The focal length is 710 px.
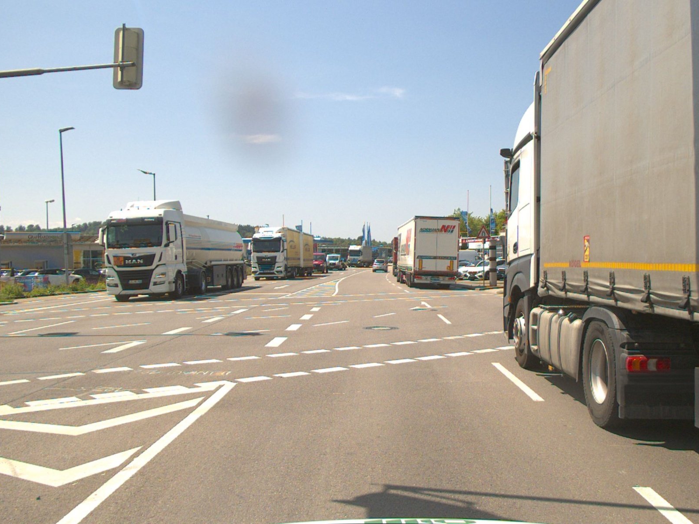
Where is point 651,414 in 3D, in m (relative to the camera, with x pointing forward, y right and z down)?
(5.50, 2.40, 1.15)

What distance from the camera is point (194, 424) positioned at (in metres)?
6.64

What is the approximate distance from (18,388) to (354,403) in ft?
13.0

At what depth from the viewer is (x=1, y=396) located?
26.3 ft

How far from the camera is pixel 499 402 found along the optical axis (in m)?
7.61

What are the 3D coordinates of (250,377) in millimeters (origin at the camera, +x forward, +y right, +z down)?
(9199, -1270, 1424)

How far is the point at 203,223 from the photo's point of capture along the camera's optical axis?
111 ft

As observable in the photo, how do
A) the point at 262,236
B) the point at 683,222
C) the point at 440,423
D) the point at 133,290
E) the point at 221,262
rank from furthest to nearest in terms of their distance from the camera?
the point at 262,236 > the point at 221,262 > the point at 133,290 > the point at 440,423 > the point at 683,222

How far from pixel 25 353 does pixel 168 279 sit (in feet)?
52.3

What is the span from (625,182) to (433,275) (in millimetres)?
33344

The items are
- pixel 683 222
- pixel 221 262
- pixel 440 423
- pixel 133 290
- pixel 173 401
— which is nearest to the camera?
pixel 683 222

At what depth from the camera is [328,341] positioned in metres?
13.4

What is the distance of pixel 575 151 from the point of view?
24.5 ft

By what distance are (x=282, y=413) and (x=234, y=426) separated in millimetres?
727

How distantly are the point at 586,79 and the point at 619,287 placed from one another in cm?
222

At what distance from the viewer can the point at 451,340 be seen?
44.6ft

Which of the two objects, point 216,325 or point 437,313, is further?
point 437,313

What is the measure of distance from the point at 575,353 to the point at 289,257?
1994 inches

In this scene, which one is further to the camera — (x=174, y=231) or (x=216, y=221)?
(x=216, y=221)

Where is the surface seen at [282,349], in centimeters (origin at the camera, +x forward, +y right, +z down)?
(1215, -114, 142)

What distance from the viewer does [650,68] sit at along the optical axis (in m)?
5.31

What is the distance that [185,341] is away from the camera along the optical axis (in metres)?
13.0

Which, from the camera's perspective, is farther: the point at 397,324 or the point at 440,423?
the point at 397,324
